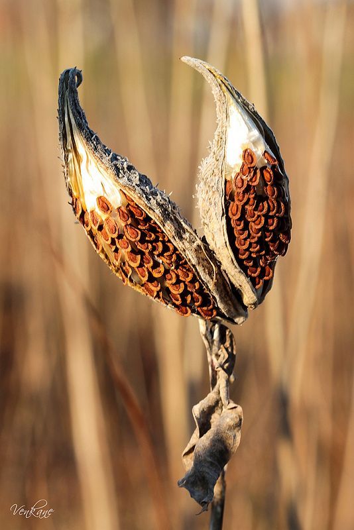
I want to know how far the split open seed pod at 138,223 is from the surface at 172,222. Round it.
1 centimetre

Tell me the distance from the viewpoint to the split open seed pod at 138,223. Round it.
28 centimetres

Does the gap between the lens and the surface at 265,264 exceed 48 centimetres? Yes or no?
No

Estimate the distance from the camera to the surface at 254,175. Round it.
28 centimetres

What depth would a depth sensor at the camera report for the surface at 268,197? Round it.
28 centimetres

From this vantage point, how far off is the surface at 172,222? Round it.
28 centimetres

